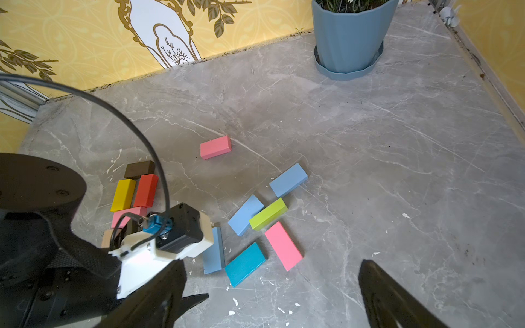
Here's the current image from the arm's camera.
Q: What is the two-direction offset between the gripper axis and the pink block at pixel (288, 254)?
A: 3 cm to the right and 14 cm down
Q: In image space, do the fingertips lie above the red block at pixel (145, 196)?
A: no
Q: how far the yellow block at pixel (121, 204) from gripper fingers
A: 39 cm
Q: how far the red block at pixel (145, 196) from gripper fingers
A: 34 cm
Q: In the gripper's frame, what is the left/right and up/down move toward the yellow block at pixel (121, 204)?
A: 29 cm to the left and 13 cm down
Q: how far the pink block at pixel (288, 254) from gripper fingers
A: 19 cm
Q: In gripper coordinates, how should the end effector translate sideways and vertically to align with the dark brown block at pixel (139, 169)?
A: 27 cm to the left and 9 cm down
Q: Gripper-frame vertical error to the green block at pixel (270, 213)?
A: 10 cm down
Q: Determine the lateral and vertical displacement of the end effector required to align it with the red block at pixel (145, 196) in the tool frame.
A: 23 cm to the left and 12 cm down
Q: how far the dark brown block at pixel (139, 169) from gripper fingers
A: 39 cm
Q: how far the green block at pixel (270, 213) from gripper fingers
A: 19 cm
